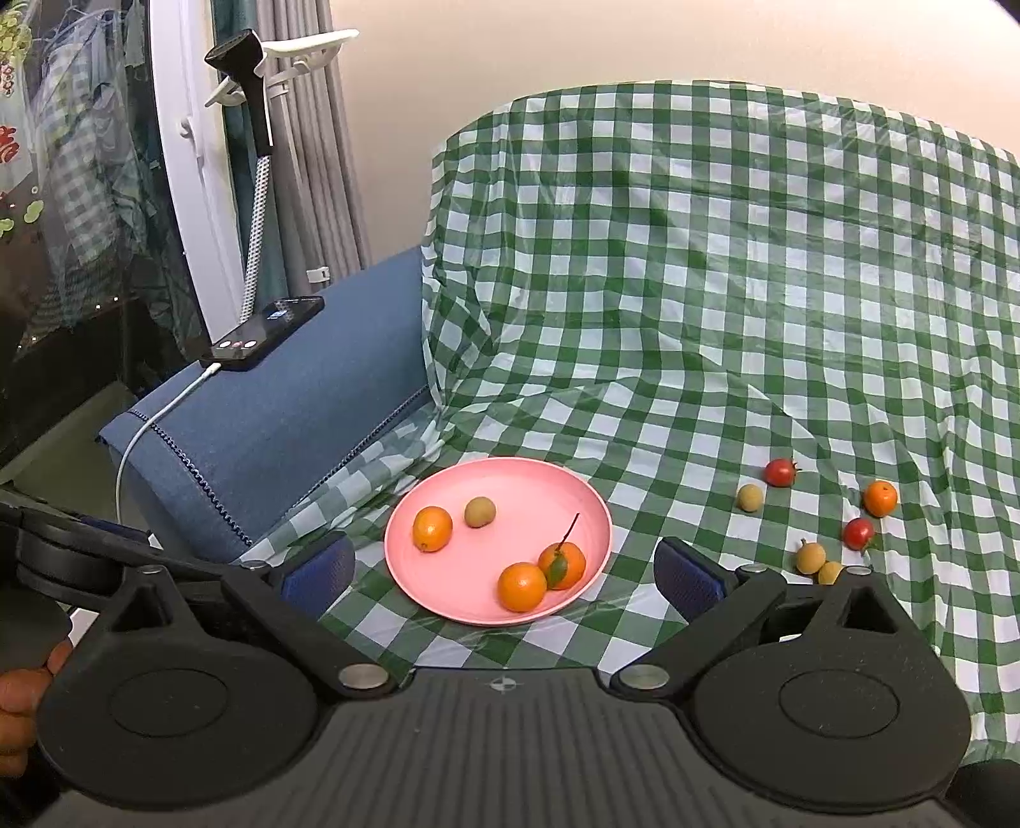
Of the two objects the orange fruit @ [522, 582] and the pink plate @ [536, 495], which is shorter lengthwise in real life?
The orange fruit
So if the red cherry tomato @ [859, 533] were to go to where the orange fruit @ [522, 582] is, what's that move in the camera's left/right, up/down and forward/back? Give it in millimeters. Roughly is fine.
315 millimeters left, 17 millimeters down, 2 millimeters back
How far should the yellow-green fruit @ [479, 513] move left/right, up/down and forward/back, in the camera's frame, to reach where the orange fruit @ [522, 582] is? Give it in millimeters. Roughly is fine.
36 millimeters right, 39 millimeters down, 79 millimeters back
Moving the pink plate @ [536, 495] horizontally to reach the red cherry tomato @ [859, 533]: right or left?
Right
